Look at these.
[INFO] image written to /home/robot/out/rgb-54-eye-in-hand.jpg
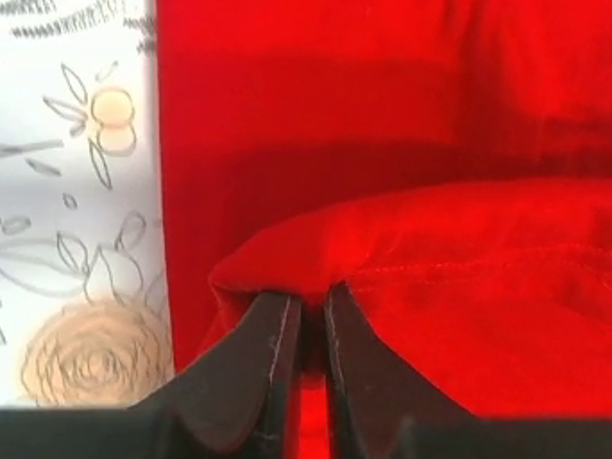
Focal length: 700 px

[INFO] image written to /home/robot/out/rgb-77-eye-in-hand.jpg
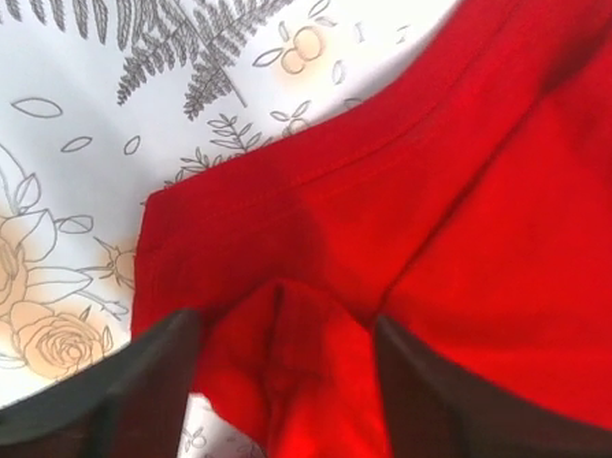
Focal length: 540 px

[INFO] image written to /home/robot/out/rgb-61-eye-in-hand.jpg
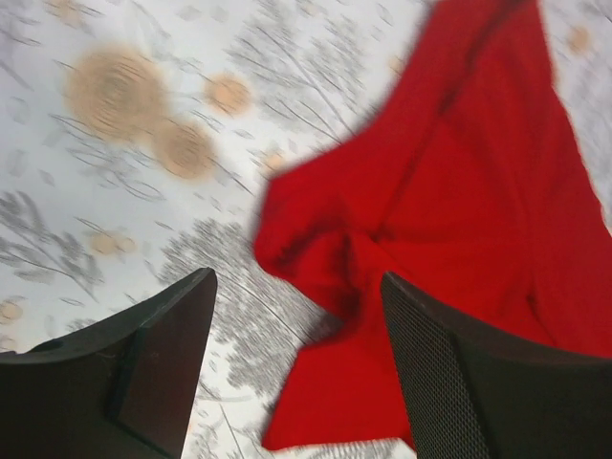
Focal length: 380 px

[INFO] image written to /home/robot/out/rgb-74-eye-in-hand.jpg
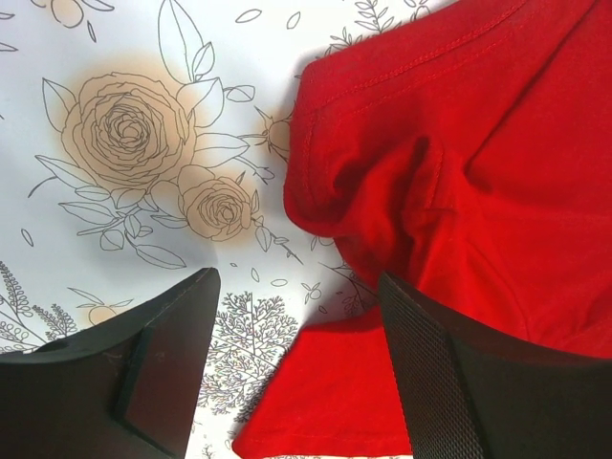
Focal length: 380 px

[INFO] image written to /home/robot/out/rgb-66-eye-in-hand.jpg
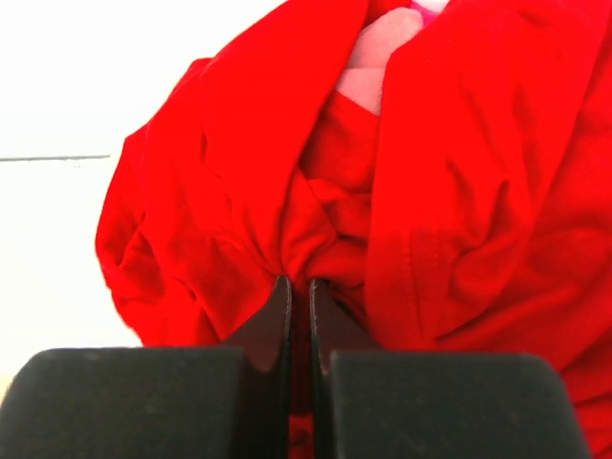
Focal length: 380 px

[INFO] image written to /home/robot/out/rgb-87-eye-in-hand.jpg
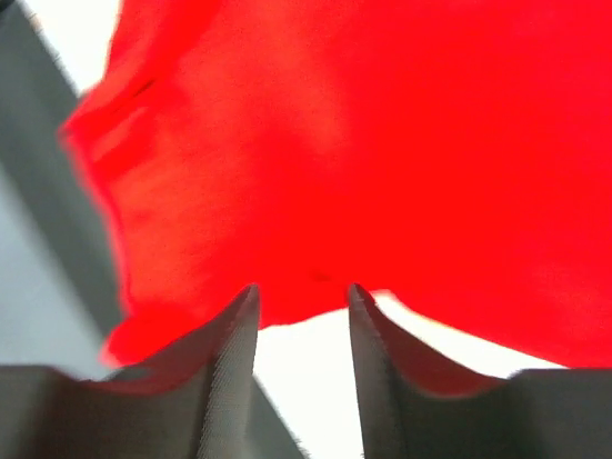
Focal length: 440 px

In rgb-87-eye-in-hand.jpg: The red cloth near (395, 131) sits 20.5 cm from the camera.
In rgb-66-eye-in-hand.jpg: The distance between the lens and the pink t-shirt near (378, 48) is 12.2 cm.
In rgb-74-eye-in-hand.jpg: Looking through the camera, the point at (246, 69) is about 12.8 cm away.
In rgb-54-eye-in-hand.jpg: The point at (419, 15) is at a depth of 19.8 cm.
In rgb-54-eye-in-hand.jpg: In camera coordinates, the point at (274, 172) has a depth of 19.4 cm.
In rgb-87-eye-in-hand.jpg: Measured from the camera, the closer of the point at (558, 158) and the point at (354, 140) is the point at (558, 158).
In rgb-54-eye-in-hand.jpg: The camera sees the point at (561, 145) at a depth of 23.1 cm.
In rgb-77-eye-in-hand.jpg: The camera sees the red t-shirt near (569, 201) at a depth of 18.7 cm.
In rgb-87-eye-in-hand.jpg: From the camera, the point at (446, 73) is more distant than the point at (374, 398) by 10.1 cm.
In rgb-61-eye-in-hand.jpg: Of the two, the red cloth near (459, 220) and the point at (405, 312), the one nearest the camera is the point at (405, 312).
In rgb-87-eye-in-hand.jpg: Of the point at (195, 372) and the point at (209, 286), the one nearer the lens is the point at (195, 372).
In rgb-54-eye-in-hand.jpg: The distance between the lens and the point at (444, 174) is 21.6 cm.
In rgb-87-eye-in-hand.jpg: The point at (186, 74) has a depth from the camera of 24.3 cm.
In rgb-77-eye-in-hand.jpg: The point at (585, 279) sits 19.9 cm from the camera.
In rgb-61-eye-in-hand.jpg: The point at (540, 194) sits 30.0 cm from the camera.
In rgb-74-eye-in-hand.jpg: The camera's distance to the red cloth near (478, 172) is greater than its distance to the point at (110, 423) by 9.9 cm.
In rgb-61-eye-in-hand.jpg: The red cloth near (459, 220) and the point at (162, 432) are 24.7 cm apart.
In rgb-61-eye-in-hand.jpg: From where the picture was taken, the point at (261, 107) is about 21.1 cm away.
